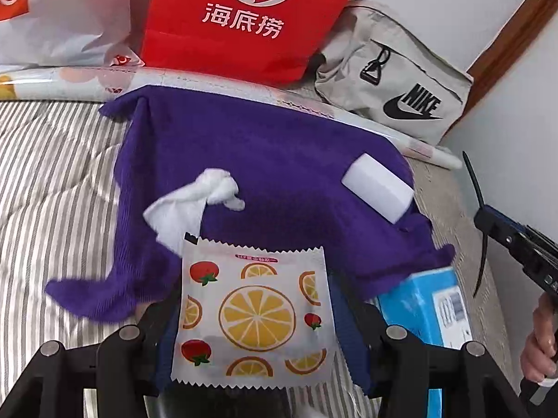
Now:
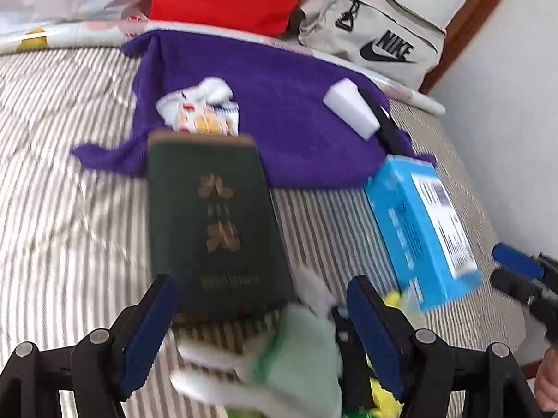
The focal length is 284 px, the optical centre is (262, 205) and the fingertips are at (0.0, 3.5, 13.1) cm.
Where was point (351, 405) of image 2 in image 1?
out of view
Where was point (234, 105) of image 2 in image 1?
[240, 202]
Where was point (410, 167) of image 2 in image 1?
[432, 283]
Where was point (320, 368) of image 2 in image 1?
out of view
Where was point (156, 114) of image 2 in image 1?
[145, 225]
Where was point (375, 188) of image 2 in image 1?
[391, 303]
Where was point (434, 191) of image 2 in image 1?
[452, 307]
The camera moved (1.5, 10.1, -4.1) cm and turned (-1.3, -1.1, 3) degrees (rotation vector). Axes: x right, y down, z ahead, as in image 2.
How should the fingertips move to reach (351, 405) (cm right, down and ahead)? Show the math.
In image 1: out of view, so can't triangulate
Estimated depth ≈ 14.6 cm
Right of the camera ≈ 5.9 cm
Down from the camera ≈ 13.2 cm
Offset = (right, down, depth) - fingertips = (5.9, 13.2, 14.6) - (0.0, 3.5, 13.1) = (5.9, 9.7, 1.5) cm
Between the fingers? no
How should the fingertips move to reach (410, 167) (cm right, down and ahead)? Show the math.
In image 1: (432, 283)
Lens distortion: too large to triangulate
Estimated depth ≈ 26.9 cm
Right of the camera ≈ 15.7 cm
Down from the camera ≈ -4.0 cm
Offset = (right, down, depth) - fingertips = (15.7, -4.0, 26.9) - (0.0, 3.5, 13.1) = (15.7, -7.5, 13.8) cm
Between the fingers? no
